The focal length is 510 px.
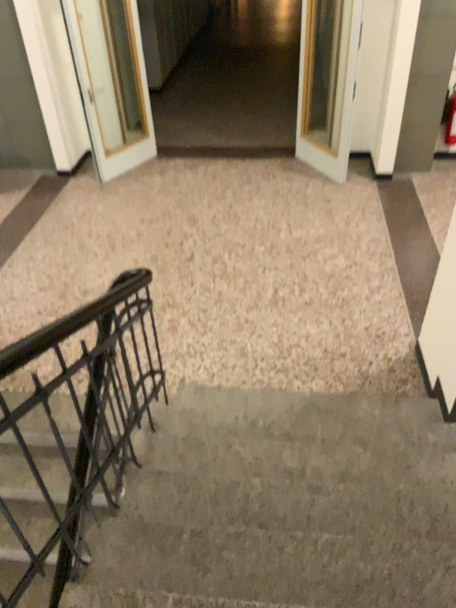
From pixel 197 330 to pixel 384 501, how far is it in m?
2.08

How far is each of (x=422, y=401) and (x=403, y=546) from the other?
1340 mm

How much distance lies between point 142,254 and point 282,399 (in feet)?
7.22

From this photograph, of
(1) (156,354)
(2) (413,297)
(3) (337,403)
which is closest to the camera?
(1) (156,354)

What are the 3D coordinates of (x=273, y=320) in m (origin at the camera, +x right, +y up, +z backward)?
(0.36, -0.18, -3.95)

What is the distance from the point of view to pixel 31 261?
468cm

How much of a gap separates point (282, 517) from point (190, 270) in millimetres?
2790

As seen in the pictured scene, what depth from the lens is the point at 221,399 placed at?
10.2ft

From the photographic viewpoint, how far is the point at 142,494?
2172mm

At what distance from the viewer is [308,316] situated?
397 centimetres

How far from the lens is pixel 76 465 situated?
2.26 m

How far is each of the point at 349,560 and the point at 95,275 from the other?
130 inches

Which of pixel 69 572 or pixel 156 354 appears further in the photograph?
pixel 156 354

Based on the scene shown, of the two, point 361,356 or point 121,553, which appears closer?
point 121,553

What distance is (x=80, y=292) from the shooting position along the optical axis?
14.1ft

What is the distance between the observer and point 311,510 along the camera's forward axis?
204 centimetres

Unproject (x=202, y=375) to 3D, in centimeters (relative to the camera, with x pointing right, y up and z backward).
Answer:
(-17, -53, -347)

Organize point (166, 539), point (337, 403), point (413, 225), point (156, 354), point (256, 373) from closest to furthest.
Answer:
1. point (166, 539)
2. point (156, 354)
3. point (337, 403)
4. point (256, 373)
5. point (413, 225)

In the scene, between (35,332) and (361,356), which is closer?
(35,332)

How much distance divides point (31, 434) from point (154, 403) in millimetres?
925

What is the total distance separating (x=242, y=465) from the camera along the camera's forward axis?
7.85 ft

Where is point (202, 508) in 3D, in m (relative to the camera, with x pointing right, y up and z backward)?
(-0.10, -0.85, -2.06)

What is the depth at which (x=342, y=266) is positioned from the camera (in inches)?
176
